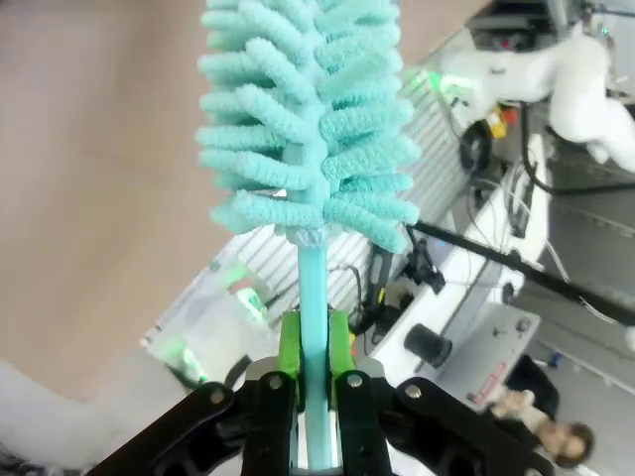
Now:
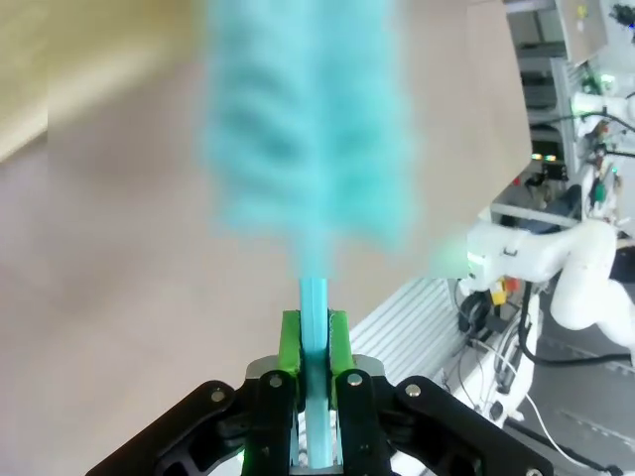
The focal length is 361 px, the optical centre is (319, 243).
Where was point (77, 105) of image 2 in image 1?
out of view
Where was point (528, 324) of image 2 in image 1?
[533, 163]
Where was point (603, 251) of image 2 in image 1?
[593, 58]
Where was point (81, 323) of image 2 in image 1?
[54, 148]
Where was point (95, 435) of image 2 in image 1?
[82, 280]
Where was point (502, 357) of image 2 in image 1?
[512, 194]
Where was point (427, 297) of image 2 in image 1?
[421, 128]
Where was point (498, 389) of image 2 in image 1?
[513, 233]
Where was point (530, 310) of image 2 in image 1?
[533, 147]
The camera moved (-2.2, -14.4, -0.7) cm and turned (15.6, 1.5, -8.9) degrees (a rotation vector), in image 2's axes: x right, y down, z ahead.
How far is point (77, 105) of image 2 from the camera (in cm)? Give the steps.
Match in image 1: out of view, so can't triangulate
Estimated depth ~ 27.0 cm
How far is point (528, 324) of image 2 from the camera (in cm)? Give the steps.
Match in image 1: (533, 163)
Lens distortion: too large to triangulate
Estimated depth ~ 104.8 cm
